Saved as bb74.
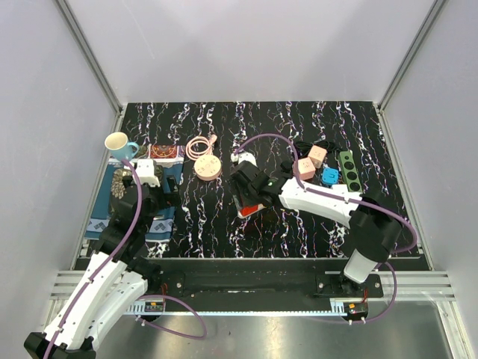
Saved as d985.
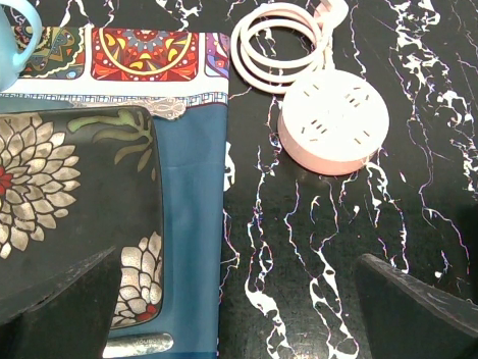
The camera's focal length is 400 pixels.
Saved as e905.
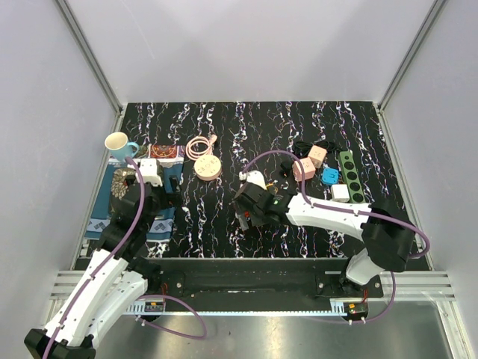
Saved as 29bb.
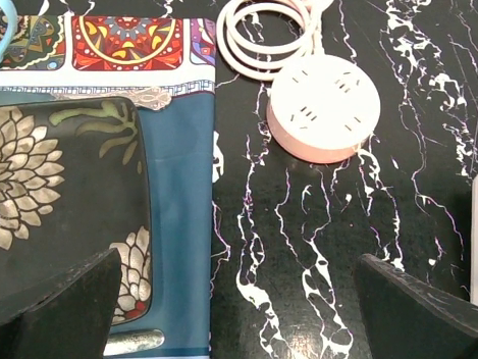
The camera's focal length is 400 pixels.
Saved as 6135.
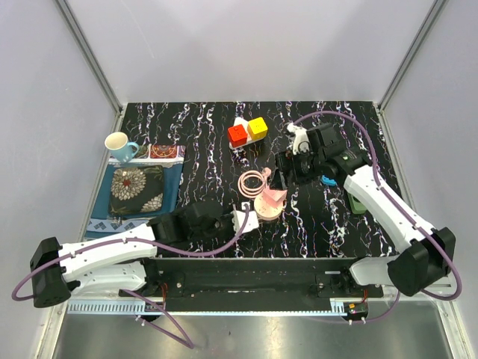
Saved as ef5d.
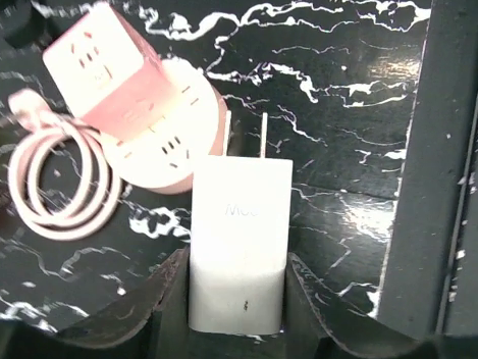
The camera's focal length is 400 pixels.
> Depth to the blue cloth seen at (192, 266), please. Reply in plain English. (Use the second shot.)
The distance from the camera to the blue cloth seen at (192, 266) is 12.7 inches.
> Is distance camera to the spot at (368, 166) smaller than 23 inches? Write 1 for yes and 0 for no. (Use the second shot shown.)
1
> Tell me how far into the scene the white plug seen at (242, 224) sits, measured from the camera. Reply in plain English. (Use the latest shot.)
The white plug seen at (242, 224) sits 5.0 inches from the camera.
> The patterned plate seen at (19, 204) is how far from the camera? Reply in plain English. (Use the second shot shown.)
The patterned plate seen at (19, 204) sits 13.2 inches from the camera.
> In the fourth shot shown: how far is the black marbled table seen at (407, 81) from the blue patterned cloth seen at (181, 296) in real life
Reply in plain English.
The vector from the blue patterned cloth seen at (181, 296) to the black marbled table seen at (407, 81) has a length of 12.1 inches.
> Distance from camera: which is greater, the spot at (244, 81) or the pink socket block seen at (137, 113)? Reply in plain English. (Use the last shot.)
Of the spot at (244, 81) and the pink socket block seen at (137, 113), the more remote from the camera is the spot at (244, 81).
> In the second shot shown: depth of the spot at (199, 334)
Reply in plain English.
The range from the camera to the spot at (199, 334) is 11.8 inches.
